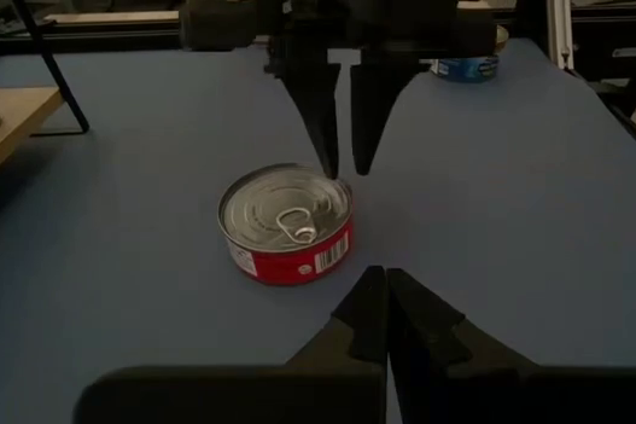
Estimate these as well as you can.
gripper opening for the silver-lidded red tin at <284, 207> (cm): 7.9
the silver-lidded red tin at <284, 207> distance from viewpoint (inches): 9.7
